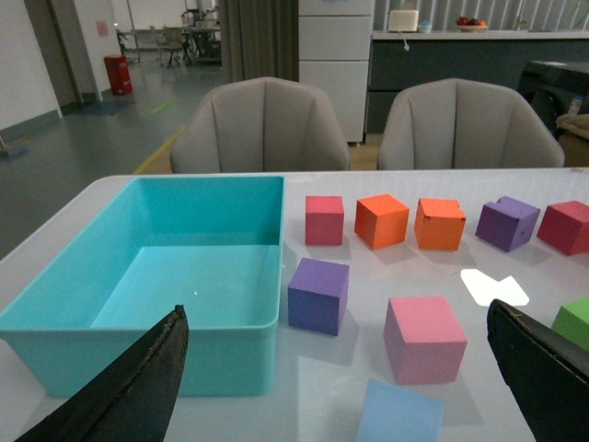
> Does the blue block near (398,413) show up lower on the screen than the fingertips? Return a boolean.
true
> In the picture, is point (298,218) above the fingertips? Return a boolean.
true
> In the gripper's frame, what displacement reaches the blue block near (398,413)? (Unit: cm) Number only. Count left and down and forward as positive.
[-7.0, 19.1, 9.0]
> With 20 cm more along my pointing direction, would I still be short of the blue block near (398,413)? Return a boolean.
false
